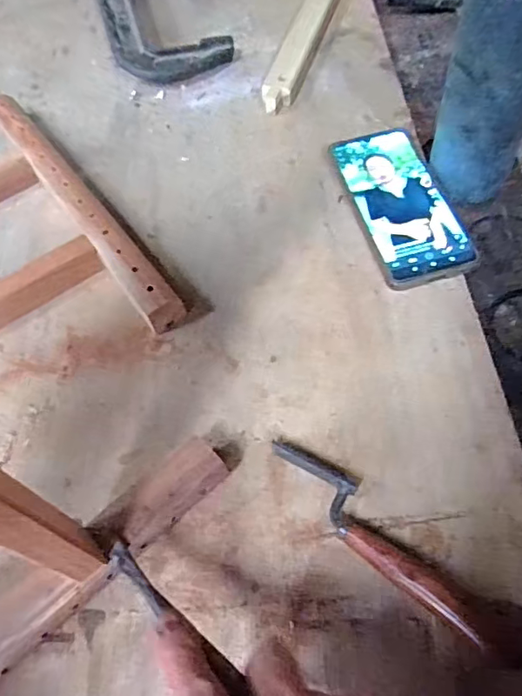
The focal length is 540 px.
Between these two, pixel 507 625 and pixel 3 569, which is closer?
pixel 507 625

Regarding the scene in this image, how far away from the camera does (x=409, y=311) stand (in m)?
0.419

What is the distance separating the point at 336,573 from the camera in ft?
1.078

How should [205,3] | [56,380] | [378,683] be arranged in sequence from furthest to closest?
[205,3]
[56,380]
[378,683]

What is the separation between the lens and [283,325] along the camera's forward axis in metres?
0.419

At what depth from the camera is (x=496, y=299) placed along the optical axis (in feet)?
1.440

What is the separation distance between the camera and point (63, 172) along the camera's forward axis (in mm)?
481

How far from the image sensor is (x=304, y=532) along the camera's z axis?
0.344 m

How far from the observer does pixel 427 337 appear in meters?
0.407

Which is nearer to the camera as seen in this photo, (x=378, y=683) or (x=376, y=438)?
(x=378, y=683)

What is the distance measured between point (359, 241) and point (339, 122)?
0.503 feet

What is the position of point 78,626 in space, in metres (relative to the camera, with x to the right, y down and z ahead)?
(-0.110, 0.169, 0.325)

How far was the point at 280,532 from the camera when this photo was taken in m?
0.345

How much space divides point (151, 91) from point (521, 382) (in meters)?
0.463

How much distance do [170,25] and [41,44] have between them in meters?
0.151

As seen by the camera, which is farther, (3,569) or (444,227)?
(444,227)

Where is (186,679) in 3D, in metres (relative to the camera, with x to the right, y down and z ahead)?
(-0.033, 0.145, 0.235)

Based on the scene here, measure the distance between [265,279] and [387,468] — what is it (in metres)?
0.178

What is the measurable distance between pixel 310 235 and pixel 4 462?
0.297 meters

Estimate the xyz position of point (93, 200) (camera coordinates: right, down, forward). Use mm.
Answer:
(-146, -128, 467)

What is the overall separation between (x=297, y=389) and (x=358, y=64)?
0.385 metres

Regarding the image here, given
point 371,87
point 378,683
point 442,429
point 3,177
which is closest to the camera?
point 378,683

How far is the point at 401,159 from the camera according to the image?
0.484 m
